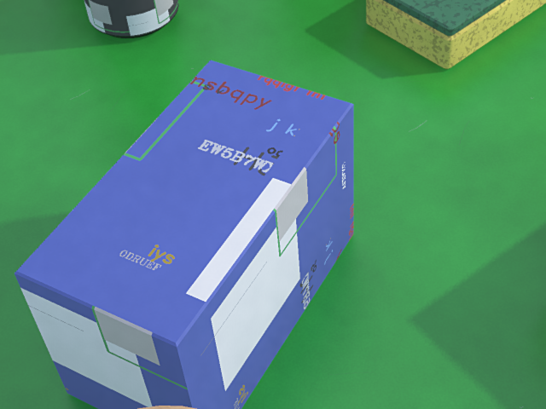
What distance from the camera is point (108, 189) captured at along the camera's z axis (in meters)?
0.33

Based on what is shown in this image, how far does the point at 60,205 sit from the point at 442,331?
18.9 cm

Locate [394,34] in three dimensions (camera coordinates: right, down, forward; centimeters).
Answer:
(6.7, -9.3, 49.8)

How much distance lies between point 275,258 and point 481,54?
0.22 m

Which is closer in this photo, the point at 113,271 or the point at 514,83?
the point at 113,271

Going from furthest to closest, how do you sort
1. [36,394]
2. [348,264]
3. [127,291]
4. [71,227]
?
[348,264] > [36,394] > [71,227] > [127,291]

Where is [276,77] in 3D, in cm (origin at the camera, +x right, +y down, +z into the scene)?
(0.2, -6.9, 48.8)

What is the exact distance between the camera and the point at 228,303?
1.003ft

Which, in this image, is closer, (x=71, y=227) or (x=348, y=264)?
(x=71, y=227)

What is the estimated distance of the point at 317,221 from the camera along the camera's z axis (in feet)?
1.18

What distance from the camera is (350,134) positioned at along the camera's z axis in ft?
1.18

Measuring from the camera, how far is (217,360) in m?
0.31

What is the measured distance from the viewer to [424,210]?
0.42 metres

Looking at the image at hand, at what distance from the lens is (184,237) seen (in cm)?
31.0

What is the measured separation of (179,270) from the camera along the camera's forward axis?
30.0 centimetres

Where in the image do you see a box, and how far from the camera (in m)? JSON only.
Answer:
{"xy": [198, 245], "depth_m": 0.307}

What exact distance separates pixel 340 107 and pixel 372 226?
80mm

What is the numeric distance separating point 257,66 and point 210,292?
227 mm
